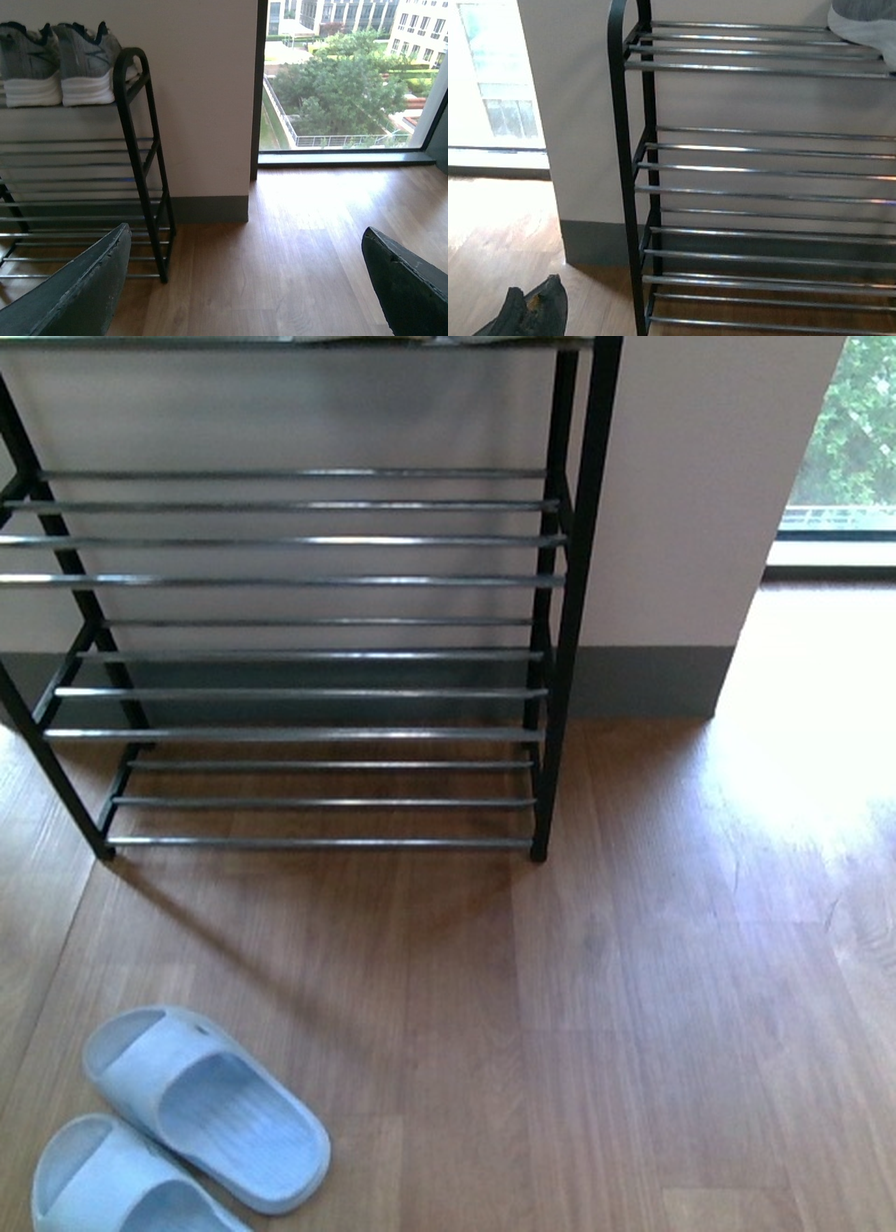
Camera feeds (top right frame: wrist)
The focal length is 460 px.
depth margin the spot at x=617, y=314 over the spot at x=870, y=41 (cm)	31.2
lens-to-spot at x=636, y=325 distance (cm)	68.5
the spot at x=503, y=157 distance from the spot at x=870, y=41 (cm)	109.8
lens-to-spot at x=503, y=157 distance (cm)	131.2
